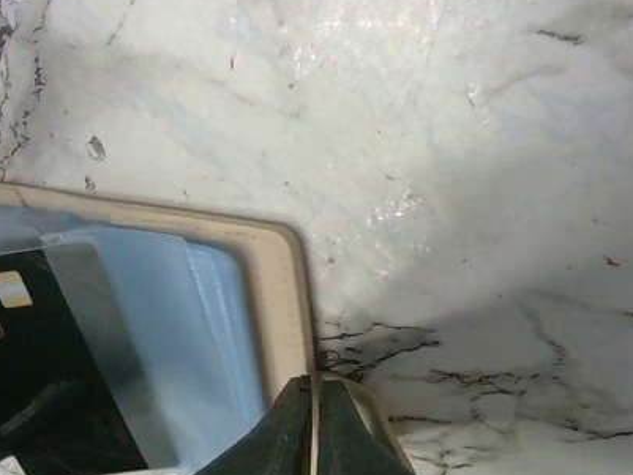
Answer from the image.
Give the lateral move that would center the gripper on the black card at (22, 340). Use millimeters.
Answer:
left by 90 mm
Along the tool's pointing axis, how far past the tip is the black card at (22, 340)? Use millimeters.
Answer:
32 mm
